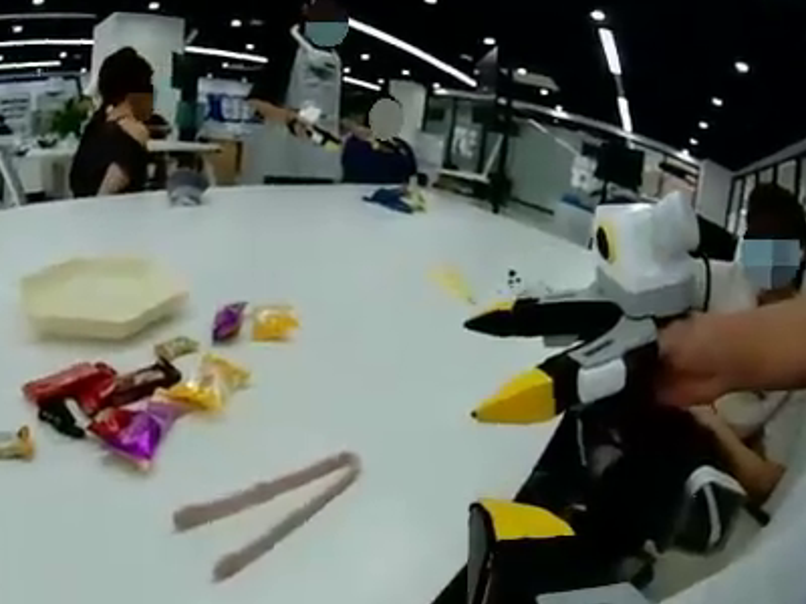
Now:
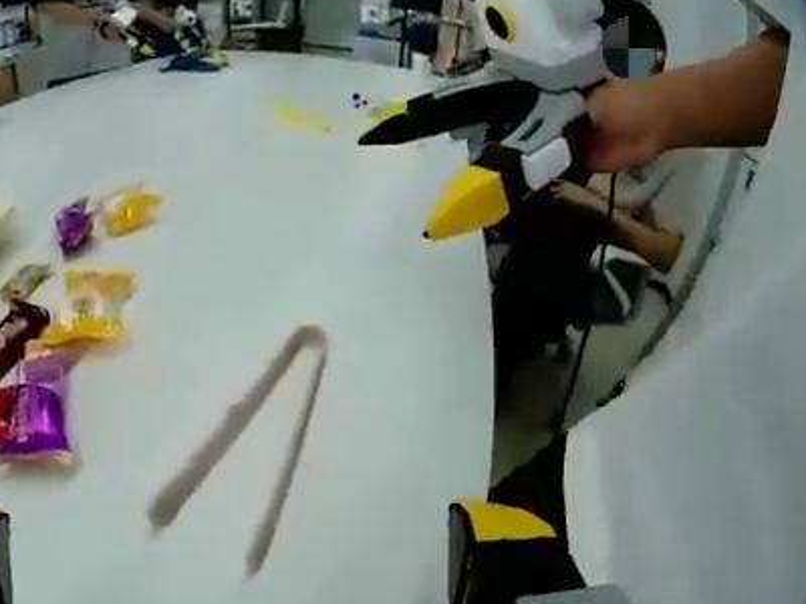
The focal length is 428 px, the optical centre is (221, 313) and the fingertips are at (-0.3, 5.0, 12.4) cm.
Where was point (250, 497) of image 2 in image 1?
[242, 539]
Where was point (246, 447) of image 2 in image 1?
[260, 511]
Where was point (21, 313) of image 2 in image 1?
[162, 367]
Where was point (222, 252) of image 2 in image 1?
[324, 380]
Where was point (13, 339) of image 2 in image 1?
[148, 382]
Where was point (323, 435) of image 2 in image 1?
[320, 528]
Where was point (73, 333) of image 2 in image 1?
[191, 395]
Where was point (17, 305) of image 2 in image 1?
[162, 361]
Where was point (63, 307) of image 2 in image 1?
[192, 376]
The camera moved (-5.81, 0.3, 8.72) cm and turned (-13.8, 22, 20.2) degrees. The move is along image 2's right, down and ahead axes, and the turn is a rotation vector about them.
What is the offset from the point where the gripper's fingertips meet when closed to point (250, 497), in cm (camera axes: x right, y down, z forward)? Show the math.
Same point in image 1: (242, 539)
Lens distortion: too large to triangulate
Depth ≈ 17.8 cm
Right of the camera ≈ 1.3 cm
Down from the camera ≈ 8.2 cm
Offset = (right, down, depth) − fingertips = (1.3, 8.2, 17.8) − (-0.3, 5.0, 12.4) = (1.6, 3.2, 5.4) cm
If I closed now, would that point be between the fingertips? no
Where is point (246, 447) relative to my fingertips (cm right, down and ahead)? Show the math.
Same point in image 1: (260, 511)
Lens distortion: too large to triangulate
Depth ≈ 19.9 cm
Right of the camera ≈ 1.2 cm
Down from the camera ≈ 6.5 cm
Offset = (right, down, depth) − fingertips = (1.2, 6.5, 19.9) − (-0.3, 5.0, 12.4) = (1.5, 1.5, 7.5) cm
If I closed now, would that point be between the fingertips? no
